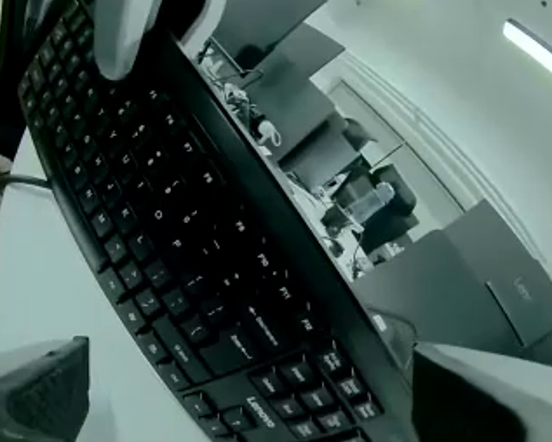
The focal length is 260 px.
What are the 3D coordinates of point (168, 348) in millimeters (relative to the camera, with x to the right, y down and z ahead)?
(-66, 82, 148)

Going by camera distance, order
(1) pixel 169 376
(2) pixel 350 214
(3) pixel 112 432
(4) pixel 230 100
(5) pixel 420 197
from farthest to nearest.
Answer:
(5) pixel 420 197 → (2) pixel 350 214 → (4) pixel 230 100 → (1) pixel 169 376 → (3) pixel 112 432

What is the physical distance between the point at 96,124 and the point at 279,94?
0.757 meters

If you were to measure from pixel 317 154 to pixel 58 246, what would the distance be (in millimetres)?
727

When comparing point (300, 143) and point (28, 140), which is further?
point (300, 143)

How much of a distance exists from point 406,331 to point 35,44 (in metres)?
1.045

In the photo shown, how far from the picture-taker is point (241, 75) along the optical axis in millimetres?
760

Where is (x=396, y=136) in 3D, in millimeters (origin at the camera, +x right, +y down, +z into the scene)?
(1832, -1260, 3760)

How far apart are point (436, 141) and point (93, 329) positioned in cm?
386.3

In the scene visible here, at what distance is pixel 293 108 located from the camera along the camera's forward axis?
30.02 inches

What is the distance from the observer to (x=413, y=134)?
135.17 inches

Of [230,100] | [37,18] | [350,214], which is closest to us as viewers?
[37,18]

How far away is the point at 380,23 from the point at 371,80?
3.720ft

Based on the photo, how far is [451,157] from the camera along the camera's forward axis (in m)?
2.983

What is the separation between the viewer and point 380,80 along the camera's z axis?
11.670 ft

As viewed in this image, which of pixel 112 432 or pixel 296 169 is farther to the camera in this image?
pixel 296 169

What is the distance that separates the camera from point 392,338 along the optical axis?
1.617 ft

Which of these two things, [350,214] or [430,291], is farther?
[350,214]

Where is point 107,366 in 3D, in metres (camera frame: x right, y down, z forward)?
(-0.107, 0.096, 0.137)

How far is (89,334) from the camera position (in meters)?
0.140

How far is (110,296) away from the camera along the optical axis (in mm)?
157

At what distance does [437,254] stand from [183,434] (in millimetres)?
517

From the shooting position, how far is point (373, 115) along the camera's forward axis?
3.980 m
